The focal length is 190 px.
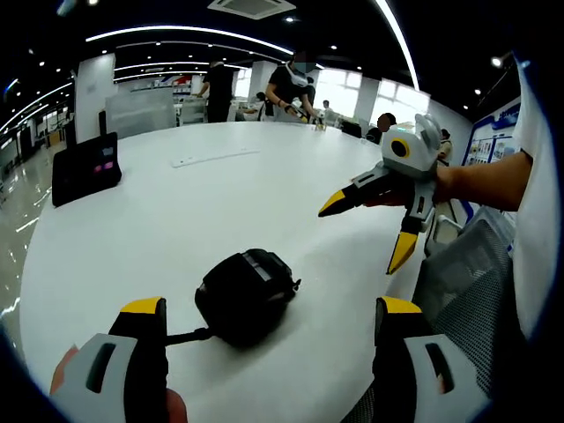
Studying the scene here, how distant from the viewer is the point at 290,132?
104.2 centimetres

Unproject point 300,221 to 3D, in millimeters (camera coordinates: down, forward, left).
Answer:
(14, 332, -41)

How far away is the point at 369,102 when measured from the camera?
4152 mm

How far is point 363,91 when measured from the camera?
412.6 cm

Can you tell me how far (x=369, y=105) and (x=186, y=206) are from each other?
224.32 inches

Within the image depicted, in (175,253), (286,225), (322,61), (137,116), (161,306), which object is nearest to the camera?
(161,306)

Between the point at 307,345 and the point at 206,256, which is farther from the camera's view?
the point at 206,256

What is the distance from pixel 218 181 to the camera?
1.328 feet

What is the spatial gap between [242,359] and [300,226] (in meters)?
0.231

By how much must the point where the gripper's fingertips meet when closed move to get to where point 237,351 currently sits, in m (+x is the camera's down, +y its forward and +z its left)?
(0.076, 0.027, 0.042)

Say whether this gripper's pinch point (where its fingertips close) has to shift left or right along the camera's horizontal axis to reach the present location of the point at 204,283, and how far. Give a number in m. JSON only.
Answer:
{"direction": "left", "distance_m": 0.058}

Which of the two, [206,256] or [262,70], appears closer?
[206,256]

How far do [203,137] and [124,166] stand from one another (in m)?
0.386

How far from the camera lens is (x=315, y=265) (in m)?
0.253

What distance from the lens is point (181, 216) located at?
290 mm

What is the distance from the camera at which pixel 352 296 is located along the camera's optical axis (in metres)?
0.215

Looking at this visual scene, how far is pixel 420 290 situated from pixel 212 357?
34.1cm

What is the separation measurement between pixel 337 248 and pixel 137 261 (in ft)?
0.995

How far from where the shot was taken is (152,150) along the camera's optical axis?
53.7 centimetres

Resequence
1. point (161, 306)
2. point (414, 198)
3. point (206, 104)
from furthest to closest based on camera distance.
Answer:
point (206, 104)
point (414, 198)
point (161, 306)

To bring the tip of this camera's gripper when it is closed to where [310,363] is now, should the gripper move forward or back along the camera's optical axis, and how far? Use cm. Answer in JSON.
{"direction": "forward", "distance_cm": 2.5}

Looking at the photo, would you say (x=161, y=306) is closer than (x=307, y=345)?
Yes

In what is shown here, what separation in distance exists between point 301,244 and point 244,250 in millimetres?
89

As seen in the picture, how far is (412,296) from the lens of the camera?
0.728 feet

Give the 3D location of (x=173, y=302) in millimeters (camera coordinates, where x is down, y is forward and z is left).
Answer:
(100, 169, 117)

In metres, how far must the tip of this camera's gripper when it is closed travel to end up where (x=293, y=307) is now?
0.095

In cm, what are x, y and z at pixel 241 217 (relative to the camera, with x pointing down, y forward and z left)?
(0.6, 31.6, 6.2)
